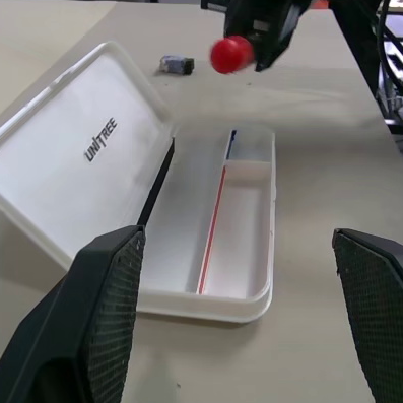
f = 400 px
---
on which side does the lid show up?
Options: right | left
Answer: left
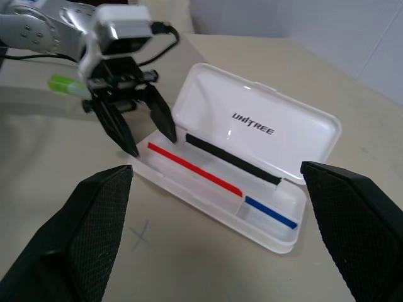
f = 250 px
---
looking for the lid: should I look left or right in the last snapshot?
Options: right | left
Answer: right
